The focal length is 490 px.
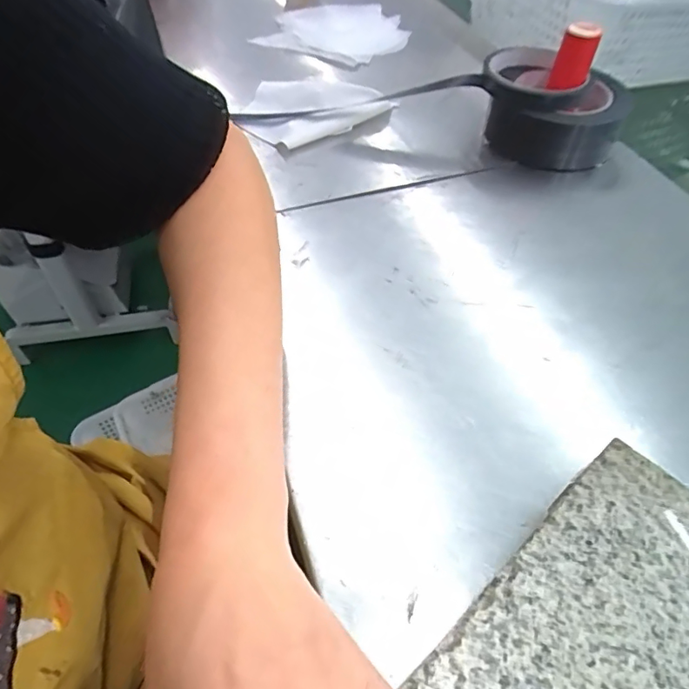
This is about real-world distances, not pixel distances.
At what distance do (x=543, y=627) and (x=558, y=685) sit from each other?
0.066 ft

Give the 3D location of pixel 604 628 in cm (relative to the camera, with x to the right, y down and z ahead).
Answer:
(10.9, 11.9, 20.8)

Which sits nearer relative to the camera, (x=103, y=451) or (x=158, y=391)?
(x=103, y=451)

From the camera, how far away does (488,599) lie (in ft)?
0.706

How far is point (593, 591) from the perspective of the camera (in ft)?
0.712

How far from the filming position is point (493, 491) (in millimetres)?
570

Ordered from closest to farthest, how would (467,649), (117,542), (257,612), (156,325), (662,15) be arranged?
(257,612)
(467,649)
(117,542)
(662,15)
(156,325)

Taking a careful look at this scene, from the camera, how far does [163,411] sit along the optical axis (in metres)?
1.059

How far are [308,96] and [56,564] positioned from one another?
45.8 centimetres

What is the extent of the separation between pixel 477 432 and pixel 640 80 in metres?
0.497

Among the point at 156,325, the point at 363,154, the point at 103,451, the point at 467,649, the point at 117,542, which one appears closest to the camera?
the point at 467,649

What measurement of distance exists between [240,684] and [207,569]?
40 mm

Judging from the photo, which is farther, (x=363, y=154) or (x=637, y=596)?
(x=363, y=154)

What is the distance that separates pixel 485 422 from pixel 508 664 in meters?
0.383

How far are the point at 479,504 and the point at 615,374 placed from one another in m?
0.209

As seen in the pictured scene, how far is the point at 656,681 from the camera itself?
0.646 feet

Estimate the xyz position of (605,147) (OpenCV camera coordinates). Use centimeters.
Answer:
(23.5, -17.7, 44.5)

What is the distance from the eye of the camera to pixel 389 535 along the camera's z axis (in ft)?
1.981

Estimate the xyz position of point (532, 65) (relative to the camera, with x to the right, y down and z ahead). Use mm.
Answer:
(188, -279, 494)

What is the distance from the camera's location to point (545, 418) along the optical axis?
54.5cm

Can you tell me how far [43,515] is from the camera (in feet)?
0.792

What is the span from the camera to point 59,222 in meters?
0.263

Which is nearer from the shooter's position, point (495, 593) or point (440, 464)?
point (495, 593)
